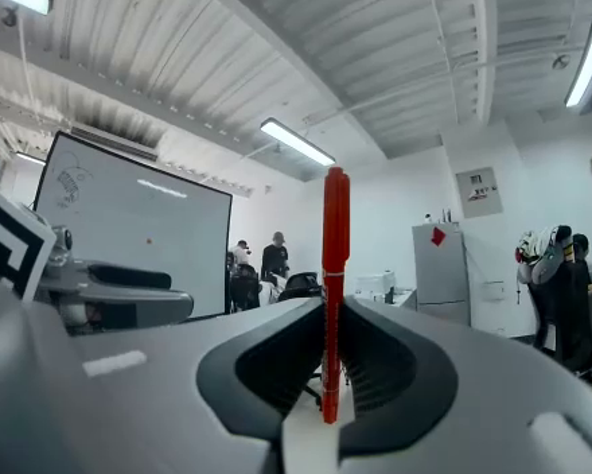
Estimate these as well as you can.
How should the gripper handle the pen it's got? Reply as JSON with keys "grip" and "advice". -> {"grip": "light but firm", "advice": "keep it upright and move slowly so it doesn't slip or twist"}
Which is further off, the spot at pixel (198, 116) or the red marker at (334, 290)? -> The more distant is the spot at pixel (198, 116).
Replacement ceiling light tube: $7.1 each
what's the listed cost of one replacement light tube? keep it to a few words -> $7.1 each
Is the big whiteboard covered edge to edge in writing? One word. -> No
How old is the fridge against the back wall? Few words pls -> Can't tell from the photo
